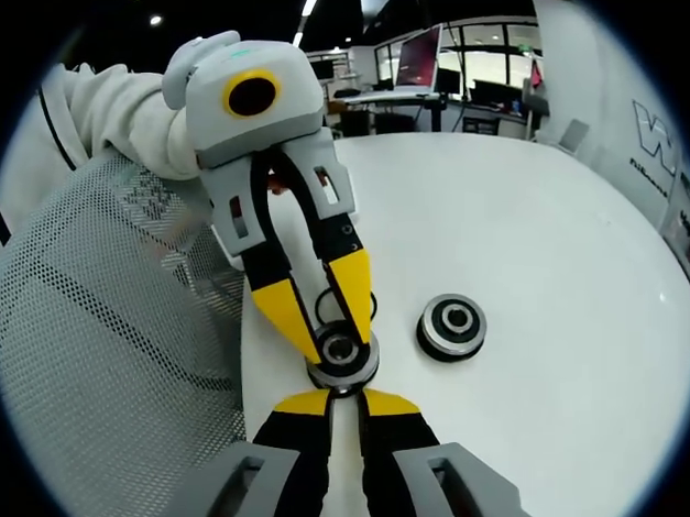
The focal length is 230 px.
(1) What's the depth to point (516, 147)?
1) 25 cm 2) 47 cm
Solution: 2) 47 cm
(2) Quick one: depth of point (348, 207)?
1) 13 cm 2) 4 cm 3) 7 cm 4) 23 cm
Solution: 1) 13 cm
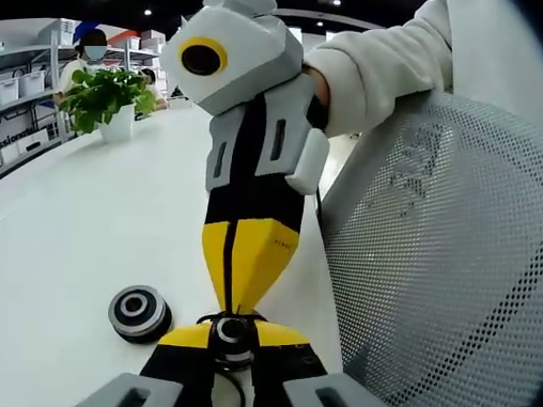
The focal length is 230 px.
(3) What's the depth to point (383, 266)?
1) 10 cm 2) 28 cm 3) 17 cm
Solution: 3) 17 cm
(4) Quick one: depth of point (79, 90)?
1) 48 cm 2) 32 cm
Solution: 1) 48 cm
